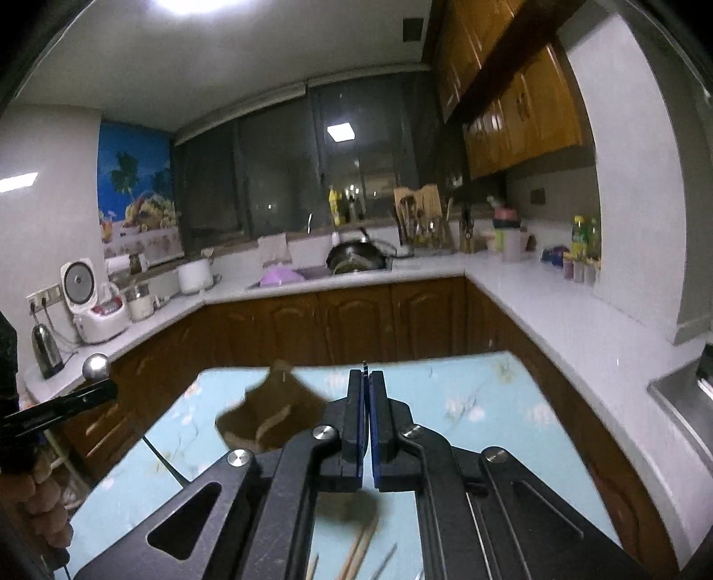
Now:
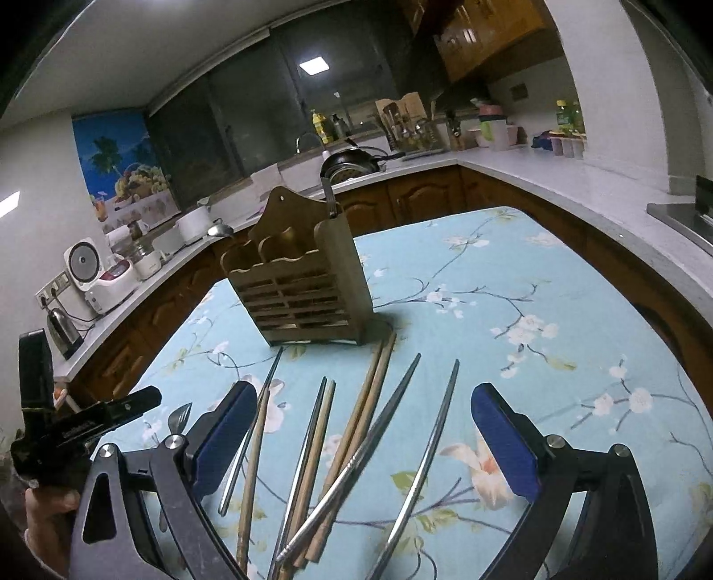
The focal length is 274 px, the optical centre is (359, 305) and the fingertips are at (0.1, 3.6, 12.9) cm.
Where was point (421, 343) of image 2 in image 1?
[399, 533]
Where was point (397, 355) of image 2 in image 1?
[377, 541]
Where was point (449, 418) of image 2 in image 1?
out of view
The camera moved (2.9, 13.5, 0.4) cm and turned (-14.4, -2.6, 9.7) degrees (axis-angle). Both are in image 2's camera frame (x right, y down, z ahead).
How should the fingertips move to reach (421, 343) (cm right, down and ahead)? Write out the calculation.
In image 1: (399, 533)
Lens distortion: too large to triangulate
Depth by eye ≈ 26.1 cm
Right of the camera = (x - centre x) * depth / focal length = (421 - 359) * 26.1 / 274 = 5.9 cm
Down from the camera = (y - centre y) * depth / focal length = (343 - 305) * 26.1 / 274 = 3.6 cm
From the fingertips = (right, down, depth) - fingertips = (5.9, 3.6, 26.1) - (0.1, 3.6, 12.9) = (5.8, 0.0, 13.2) cm
Between the fingers? no
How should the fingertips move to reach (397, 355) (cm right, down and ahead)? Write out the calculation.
In image 1: (377, 541)
Lens distortion: too large to triangulate
Depth by eye ≈ 25.8 cm
Right of the camera = (x - centre x) * depth / focal length = (397 - 359) * 25.8 / 274 = 3.6 cm
Down from the camera = (y - centre y) * depth / focal length = (355 - 305) * 25.8 / 274 = 4.7 cm
From the fingertips = (right, down, depth) - fingertips = (3.6, 4.7, 25.8) - (0.1, 3.6, 12.9) = (3.5, 1.1, 12.9) cm
Between the fingers? no
